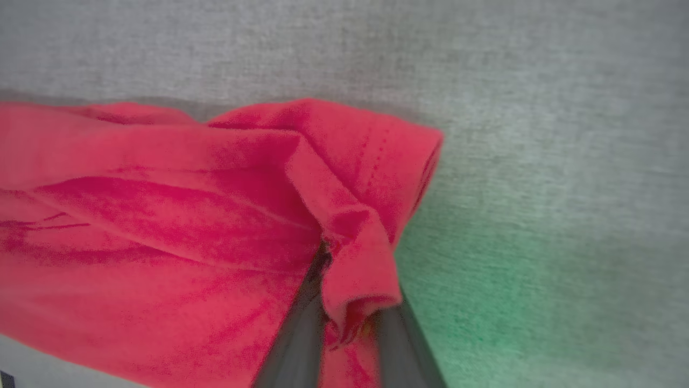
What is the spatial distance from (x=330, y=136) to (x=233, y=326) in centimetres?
8.5

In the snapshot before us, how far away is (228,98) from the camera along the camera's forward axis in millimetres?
96

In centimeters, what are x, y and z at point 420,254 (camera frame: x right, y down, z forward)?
(2.7, 2.2, 9.2)

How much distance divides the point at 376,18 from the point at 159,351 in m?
0.16

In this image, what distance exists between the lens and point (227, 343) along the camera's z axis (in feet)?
0.35

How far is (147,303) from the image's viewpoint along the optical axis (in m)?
0.11

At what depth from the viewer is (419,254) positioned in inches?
3.62

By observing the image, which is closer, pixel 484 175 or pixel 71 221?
pixel 484 175

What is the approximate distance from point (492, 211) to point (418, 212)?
0.076ft

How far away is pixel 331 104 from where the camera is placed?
0.266 feet

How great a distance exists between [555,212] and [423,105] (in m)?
0.05

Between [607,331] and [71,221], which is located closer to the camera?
[607,331]

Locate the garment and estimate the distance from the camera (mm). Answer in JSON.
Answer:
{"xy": [162, 215], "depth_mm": 99}

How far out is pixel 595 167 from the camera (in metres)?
0.08

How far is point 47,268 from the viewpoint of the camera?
0.12 m

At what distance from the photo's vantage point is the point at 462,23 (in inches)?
3.14

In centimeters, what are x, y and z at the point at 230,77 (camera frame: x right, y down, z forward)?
(-4.1, -4.1, 9.5)
